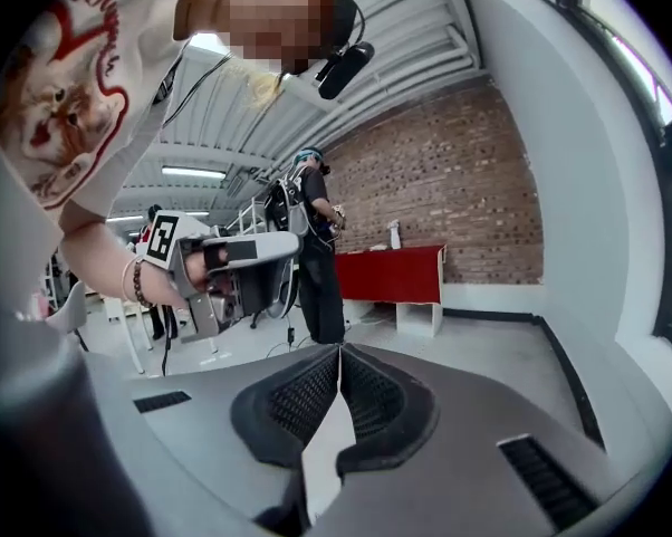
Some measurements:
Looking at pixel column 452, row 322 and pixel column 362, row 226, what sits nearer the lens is pixel column 452, row 322.
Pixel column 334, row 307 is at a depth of 1.2m.
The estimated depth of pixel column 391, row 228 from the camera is 1.8m.
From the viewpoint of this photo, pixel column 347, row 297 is 1.7m away.
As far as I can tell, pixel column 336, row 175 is 2.4m from the camera.
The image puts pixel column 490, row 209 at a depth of 1.2m.
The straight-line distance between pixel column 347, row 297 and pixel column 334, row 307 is 0.6m.
